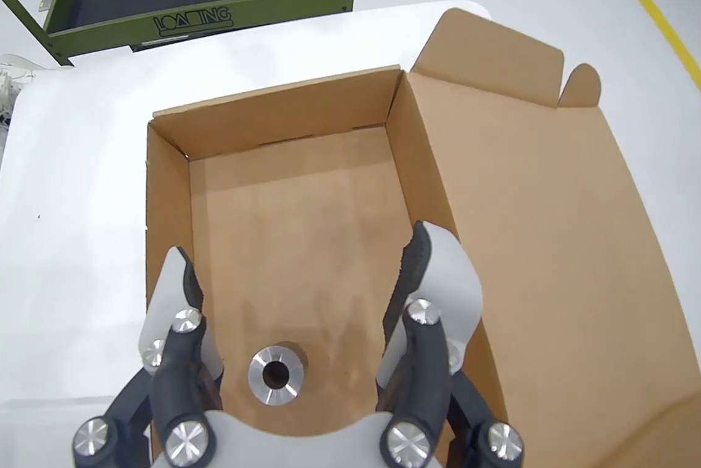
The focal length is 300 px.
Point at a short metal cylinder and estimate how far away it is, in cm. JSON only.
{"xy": [276, 372], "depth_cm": 20.0}
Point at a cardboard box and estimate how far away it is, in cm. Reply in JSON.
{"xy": [292, 194], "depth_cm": 27.8}
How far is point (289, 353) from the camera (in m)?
0.196
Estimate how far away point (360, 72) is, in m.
0.230
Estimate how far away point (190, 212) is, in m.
0.279
